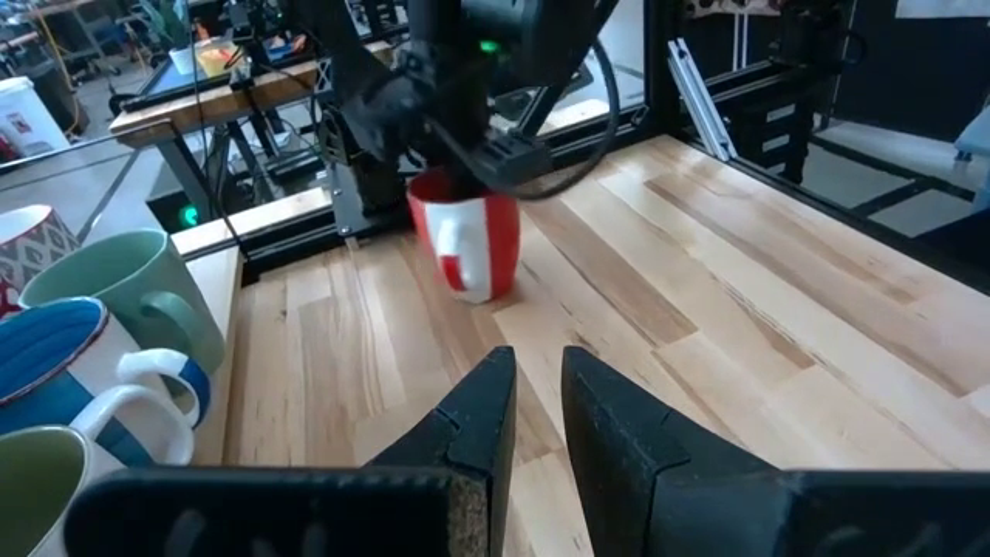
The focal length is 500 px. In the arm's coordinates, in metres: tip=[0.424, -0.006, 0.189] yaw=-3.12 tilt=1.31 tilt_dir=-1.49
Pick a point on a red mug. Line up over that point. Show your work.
Red mug: at (463, 240)
Spot straight below the gripper: below the picture
Gap right in the picture ≈ -0.064 m
Gap up in the picture ≈ 0.261 m
Picture right, in the arm's axes = (cos(yaw), sin(yaw)) = (cos(-3.12), sin(-3.12)) = (-1.000, -0.022)
Picture up, in the arm's axes = (-sin(yaw), cos(yaw)) = (0.022, -1.000)
Move = gap right · picture right + gap up · picture up = -0.064 · (-1.000, -0.022) + 0.261 · (0.022, -1.000) = (0.070, -0.260) m
Target = tip + move = (0.424, -0.006) + (0.070, -0.260) = (0.494, -0.266) m
Distance to move = √(0.070² + (-0.260)²) = 0.269 m
Lined up already (within 0.02 m)? 0.269 ≥ 0.02, so no
